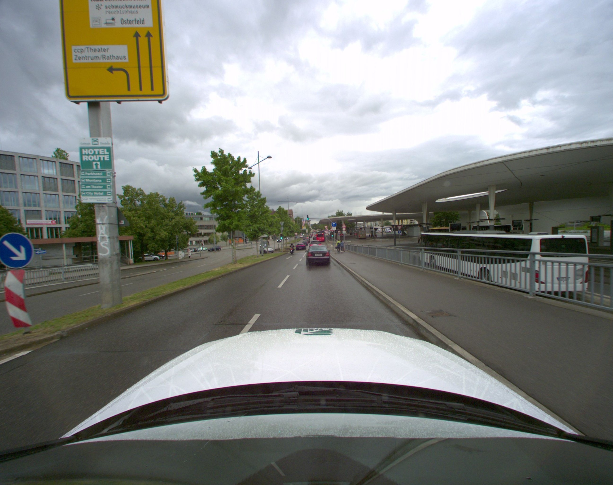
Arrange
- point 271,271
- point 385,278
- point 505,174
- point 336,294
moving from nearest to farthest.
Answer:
point 336,294, point 385,278, point 271,271, point 505,174

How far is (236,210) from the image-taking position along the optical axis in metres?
16.4

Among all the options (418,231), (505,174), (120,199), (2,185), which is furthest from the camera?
(418,231)

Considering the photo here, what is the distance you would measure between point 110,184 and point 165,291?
3435mm

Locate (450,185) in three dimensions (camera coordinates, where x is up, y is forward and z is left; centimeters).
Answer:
(467, 1954, -1187)

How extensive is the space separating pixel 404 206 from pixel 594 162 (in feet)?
76.0

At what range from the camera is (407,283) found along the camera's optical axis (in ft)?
23.6

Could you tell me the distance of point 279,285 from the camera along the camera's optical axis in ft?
27.2

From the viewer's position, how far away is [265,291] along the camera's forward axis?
7.23 metres

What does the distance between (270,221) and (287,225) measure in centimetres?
1236

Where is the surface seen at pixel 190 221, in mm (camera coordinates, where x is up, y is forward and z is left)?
(3450, 41553, 21705)

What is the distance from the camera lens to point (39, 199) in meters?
49.3

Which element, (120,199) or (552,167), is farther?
(120,199)

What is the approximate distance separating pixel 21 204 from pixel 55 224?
5983 millimetres

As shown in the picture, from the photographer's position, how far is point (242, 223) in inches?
633

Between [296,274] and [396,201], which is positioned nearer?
[296,274]

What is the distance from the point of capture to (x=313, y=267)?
1427cm

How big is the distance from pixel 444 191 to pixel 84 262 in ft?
139

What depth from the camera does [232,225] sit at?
15.9 m

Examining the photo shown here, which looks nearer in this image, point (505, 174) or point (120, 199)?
point (505, 174)

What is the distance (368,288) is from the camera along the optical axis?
292 inches

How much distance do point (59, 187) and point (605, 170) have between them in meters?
84.2

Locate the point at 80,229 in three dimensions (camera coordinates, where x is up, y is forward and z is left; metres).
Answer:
(1.62, 33.40, 33.49)
